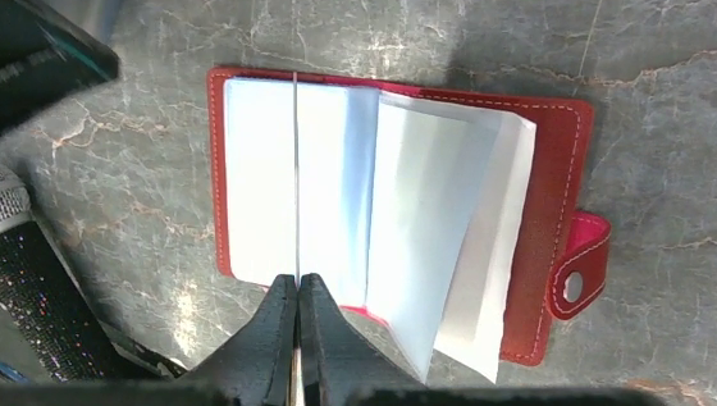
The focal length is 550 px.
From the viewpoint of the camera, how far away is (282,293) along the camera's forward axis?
12.3cm

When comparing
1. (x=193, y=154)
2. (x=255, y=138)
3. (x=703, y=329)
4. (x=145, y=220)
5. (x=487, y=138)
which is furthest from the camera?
(x=145, y=220)

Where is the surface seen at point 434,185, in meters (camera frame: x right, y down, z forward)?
(0.026, -0.006, 0.195)

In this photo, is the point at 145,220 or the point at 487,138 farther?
the point at 145,220

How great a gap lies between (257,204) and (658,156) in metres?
0.153

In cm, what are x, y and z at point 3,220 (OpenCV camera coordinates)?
(-20.5, 1.0, 29.9)

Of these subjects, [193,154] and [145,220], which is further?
[145,220]

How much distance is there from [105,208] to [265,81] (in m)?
0.143

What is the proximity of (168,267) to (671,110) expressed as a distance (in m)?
0.243

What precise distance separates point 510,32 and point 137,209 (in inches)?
8.23

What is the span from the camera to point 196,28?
24.7 cm

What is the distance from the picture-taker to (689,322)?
20.2cm

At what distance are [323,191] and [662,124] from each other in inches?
4.79

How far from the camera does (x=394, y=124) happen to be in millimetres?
208

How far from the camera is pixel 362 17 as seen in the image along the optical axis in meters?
0.216

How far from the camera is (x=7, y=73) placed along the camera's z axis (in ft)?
0.637

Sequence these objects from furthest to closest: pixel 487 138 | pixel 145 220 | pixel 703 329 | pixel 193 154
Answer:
pixel 145 220, pixel 193 154, pixel 703 329, pixel 487 138

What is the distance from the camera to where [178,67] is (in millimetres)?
257

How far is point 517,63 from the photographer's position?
0.199m

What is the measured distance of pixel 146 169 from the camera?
28.4 centimetres

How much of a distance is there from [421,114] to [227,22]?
10.1 centimetres

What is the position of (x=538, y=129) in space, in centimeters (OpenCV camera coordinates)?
(5.8, -2.4, 18.8)

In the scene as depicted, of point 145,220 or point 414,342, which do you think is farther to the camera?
point 145,220
